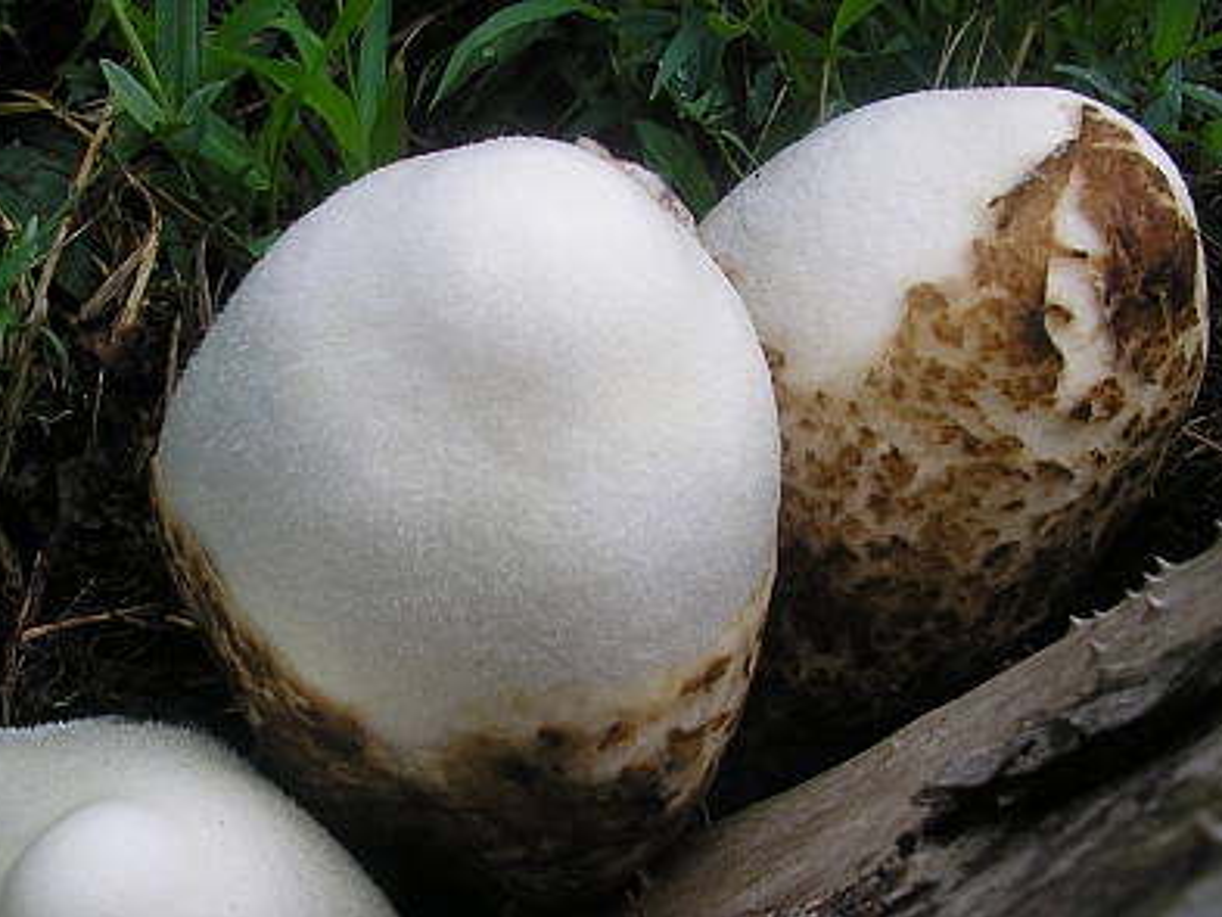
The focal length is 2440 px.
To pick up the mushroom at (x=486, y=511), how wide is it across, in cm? 6.2 centimeters
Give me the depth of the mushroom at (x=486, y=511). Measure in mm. 243 millimeters
